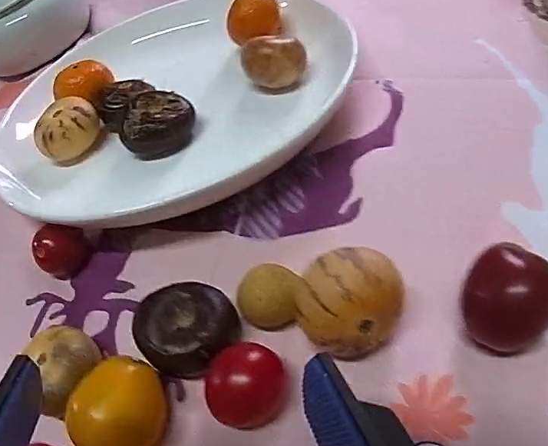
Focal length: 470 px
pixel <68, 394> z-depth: 0.169 m.
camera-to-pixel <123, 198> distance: 0.257 m.
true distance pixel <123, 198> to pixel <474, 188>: 0.188 m.
